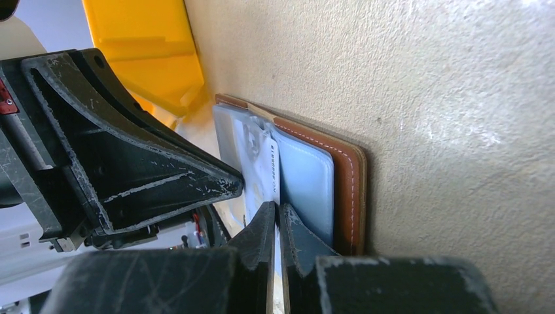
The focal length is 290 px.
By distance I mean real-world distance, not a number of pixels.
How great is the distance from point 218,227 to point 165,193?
7.81 inches

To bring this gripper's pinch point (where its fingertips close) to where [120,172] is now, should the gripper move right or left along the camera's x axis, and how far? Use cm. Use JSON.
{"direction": "left", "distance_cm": 9.4}

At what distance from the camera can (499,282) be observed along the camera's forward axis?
64 millimetres

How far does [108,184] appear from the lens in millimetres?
164

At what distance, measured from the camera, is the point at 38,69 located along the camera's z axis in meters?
0.126

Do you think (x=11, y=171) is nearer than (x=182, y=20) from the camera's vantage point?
Yes

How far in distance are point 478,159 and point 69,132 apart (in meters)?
0.171

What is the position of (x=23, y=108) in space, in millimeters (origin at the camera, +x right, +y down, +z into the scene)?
(-115, -23, 125)

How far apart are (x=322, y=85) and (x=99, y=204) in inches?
5.52

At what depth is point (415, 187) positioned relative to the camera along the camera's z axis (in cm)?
7.8

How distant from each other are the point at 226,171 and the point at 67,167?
8.4cm

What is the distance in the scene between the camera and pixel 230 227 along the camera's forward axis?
0.315m

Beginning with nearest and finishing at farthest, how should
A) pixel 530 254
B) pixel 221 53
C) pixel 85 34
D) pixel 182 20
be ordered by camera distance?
1. pixel 530 254
2. pixel 221 53
3. pixel 182 20
4. pixel 85 34

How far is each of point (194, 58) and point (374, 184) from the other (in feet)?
0.703

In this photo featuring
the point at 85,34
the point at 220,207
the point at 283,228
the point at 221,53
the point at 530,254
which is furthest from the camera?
the point at 85,34

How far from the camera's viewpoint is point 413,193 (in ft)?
0.261

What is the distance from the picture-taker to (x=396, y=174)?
0.274 ft

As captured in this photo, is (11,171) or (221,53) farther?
(221,53)

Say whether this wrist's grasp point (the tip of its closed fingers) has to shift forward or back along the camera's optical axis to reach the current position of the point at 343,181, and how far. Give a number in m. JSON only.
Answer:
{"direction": "back", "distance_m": 0.052}

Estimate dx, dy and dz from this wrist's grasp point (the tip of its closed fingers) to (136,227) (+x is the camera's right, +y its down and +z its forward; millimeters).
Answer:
(-88, 15, 26)

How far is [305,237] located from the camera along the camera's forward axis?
93mm

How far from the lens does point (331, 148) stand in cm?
9.8

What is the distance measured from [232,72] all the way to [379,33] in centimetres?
12.8

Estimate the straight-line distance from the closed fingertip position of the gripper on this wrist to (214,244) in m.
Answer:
0.285

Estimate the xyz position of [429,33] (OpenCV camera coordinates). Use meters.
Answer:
(0.034, -0.029, 0.065)

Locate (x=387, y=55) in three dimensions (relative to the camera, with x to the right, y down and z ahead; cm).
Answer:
(2.8, -2.8, 7.6)

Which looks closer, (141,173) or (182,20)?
(141,173)
